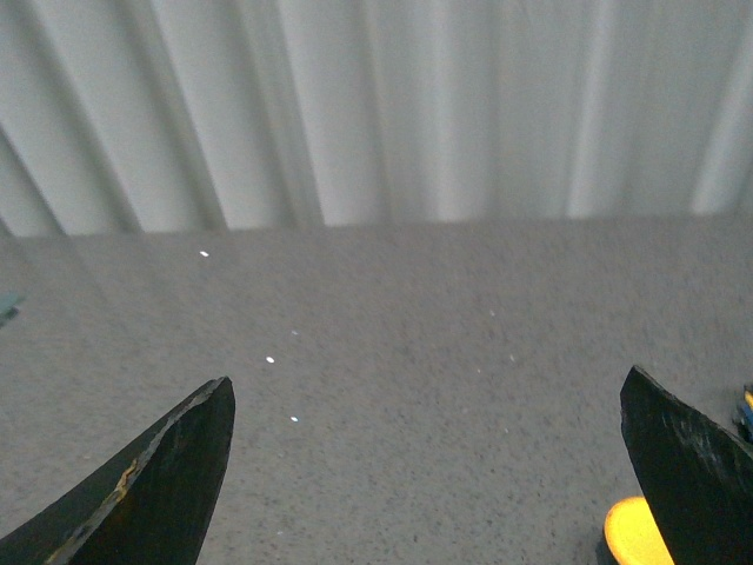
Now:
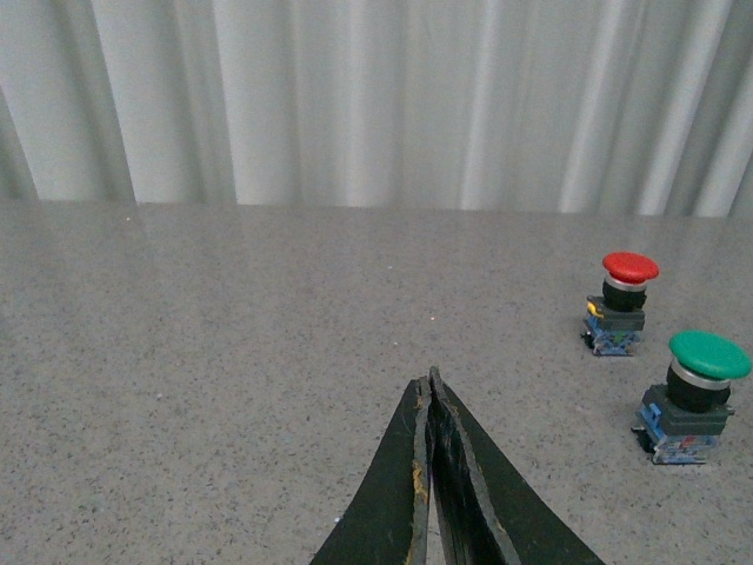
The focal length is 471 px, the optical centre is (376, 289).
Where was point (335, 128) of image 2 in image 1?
[422, 139]
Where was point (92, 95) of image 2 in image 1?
[177, 129]
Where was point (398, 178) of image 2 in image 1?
[494, 185]
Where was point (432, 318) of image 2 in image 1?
[544, 388]
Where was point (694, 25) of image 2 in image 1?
out of view
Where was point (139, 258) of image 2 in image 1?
[235, 304]
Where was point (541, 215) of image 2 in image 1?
[669, 217]
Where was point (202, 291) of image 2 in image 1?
[297, 350]
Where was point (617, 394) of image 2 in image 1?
out of view
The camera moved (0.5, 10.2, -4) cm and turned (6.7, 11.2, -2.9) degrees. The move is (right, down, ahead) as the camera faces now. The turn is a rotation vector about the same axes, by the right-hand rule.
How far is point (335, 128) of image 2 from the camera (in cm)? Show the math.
Match in image 1: (422, 139)
Lens distortion: small
With the camera's turn undone = (422, 139) rotated by (-6.7, -11.2, 2.9) degrees = (336, 198)
Disparity in y = 198 − 128 = 70 px
Pixels from centre = 198 − 289 = -91 px
Depth = (focal length × move down − pixels from centre × move ahead) / disparity = (471 × 10.2 − (-91) × (-4)) / 70 = (4804.2 − 364) / 70 = 4440.2 / 70 = 63.4 cm
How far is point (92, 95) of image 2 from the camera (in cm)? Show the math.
Match in image 1: (177, 129)
Lens distortion: small
With the camera's turn undone = (177, 129) rotated by (-6.7, -11.2, 2.9) degrees = (75, 162)
Disparity in y = 162 − 95 = 67 px
Pixels from centre = 162 − 289 = -127 px
Depth = (focal length × move down − pixels from centre × move ahead) / disparity = (471 × 10.2 − (-127) × (-4)) / 67 = (4804.2 − 508) / 67 = 4296.2 / 67 = 64.1 cm
